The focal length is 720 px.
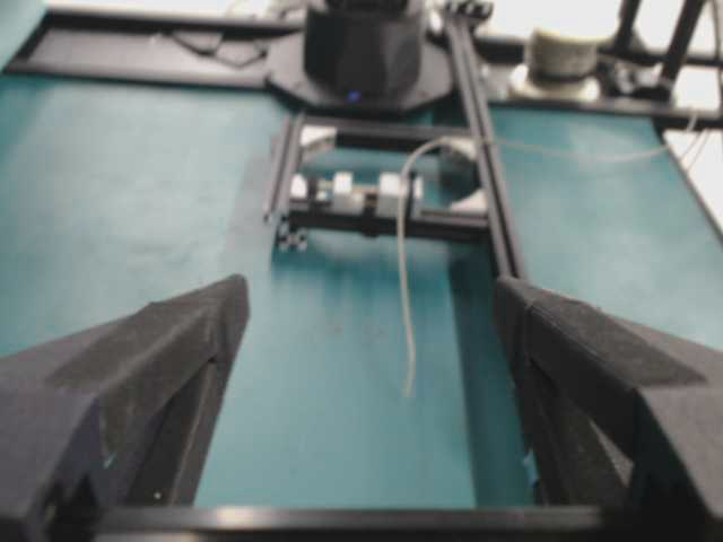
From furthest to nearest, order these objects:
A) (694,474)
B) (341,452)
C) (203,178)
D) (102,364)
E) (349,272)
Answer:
(203,178) → (349,272) → (341,452) → (102,364) → (694,474)

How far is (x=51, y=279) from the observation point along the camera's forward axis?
0.505m

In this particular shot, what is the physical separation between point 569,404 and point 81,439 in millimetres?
87

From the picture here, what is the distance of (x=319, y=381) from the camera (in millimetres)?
452

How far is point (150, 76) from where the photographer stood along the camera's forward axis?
75.6 cm

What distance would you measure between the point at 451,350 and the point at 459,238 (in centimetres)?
10.6

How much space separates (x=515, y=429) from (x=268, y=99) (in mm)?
451

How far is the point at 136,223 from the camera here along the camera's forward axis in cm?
56.5

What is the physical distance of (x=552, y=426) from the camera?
133 millimetres

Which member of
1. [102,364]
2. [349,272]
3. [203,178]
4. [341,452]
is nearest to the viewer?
[102,364]

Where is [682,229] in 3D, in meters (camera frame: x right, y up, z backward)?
(0.287, 0.031, -0.617)

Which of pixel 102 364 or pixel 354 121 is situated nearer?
pixel 102 364

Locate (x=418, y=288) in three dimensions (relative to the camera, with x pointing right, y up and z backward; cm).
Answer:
(5.1, -1.7, -53.0)

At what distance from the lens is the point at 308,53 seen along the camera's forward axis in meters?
0.758

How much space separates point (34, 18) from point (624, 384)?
0.917 metres

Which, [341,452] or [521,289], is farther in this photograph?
[341,452]

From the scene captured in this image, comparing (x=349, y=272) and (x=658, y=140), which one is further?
(x=658, y=140)

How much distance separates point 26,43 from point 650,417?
0.879m

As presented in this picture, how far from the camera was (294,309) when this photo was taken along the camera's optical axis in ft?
1.643

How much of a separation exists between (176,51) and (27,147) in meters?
0.257

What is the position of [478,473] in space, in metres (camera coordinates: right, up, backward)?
(0.073, -0.118, -0.408)

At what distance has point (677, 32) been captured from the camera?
79.6 centimetres

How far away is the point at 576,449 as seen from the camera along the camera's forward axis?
129 millimetres
